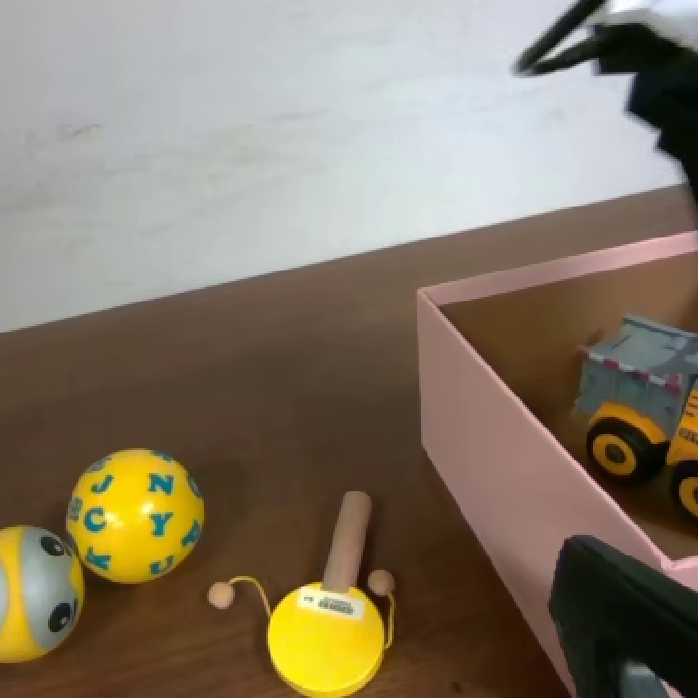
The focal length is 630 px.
Prompt: A person stands across from the camera looking straight at it. To that person, is the wooden handle on the left or right side of the ball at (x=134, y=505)?
Response: Left

Prompt: Tallying items from right to left across the image, does the wooden handle get tallied before the ball?
Response: Yes

